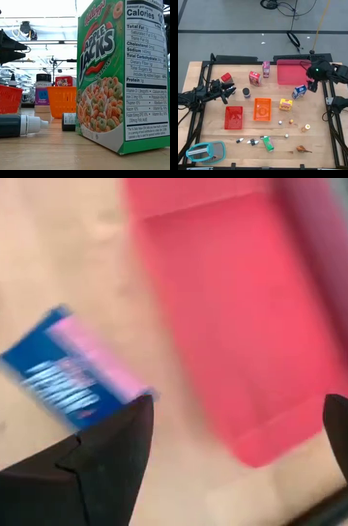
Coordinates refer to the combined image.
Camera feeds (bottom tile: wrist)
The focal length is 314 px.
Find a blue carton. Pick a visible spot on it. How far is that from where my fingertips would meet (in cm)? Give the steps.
Where the fingertips would meet: pixel (237, 408), depth ≈ 10.9 cm
Blue carton: pixel (71, 380), depth ≈ 25.6 cm
Ahead = object depth - fingertip depth = 25.6 - 10.9 = 14.7 cm
Right of the fingertips ≈ -12.2 cm
Down from the fingertips ≈ 0.3 cm
Total distance = √(ahead² + right² + down²) = √(14.7² + (-12.2)² + 0.3²) = 19.1 cm
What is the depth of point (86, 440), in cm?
7.1
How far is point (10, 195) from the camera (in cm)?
27.5
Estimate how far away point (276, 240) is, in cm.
34.4
